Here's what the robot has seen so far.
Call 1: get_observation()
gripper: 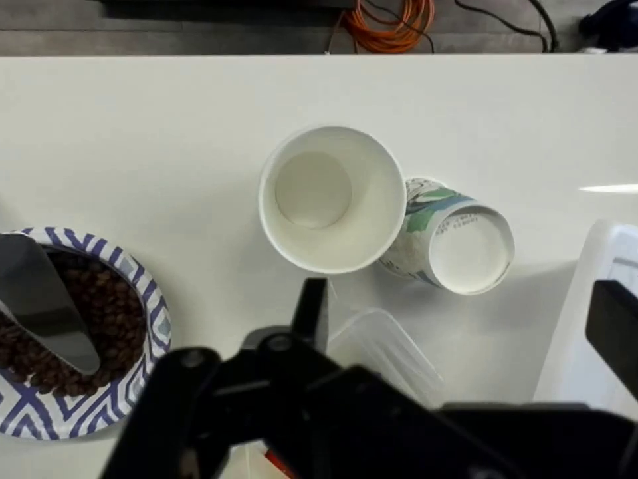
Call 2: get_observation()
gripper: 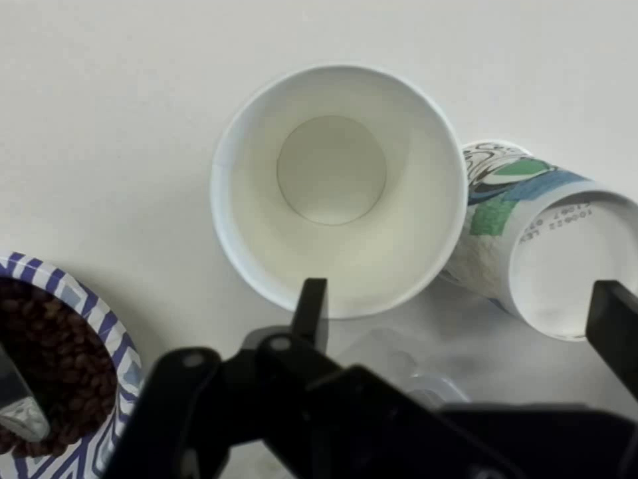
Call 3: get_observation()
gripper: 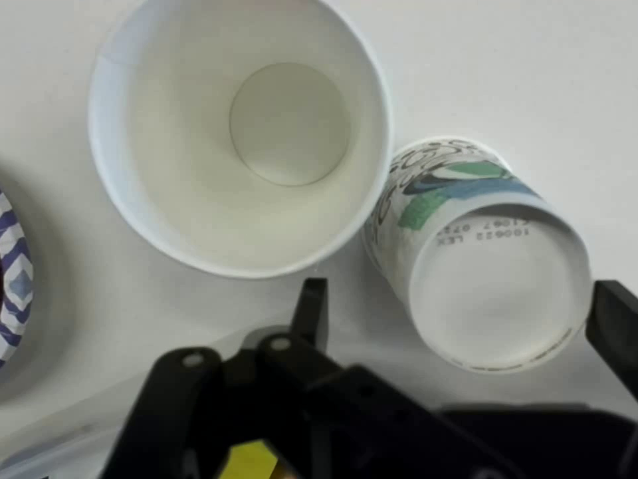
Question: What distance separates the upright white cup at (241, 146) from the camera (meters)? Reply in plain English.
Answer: It's about 0.258 m away.

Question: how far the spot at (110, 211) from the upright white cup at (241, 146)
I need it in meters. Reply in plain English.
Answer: Around 0.082 m.

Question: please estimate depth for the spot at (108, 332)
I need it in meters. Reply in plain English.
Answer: Depth: 0.295 m.

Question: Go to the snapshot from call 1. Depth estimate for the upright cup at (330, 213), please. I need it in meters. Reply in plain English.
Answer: Estimated at 0.398 m.

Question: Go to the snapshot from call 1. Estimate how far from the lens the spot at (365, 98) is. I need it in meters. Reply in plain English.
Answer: The depth is 0.391 m.

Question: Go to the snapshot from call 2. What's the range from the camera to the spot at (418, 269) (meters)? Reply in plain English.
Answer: Depth: 0.183 m.

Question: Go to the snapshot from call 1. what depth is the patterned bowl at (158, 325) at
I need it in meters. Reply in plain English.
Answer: About 0.361 m.

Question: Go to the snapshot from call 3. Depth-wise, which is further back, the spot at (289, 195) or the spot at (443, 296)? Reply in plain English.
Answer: The more distant is the spot at (289, 195).

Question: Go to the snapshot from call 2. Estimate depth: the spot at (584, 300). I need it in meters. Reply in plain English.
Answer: 0.185 m, roughly.

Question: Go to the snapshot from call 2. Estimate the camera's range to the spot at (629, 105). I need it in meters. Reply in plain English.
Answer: 0.269 m, roughly.

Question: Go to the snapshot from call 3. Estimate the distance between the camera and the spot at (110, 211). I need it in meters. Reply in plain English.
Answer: Its depth is about 0.276 m.

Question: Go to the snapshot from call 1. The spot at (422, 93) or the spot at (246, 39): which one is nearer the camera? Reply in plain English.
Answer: the spot at (422, 93)

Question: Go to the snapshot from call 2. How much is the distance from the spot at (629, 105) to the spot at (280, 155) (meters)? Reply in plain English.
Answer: About 0.204 m.

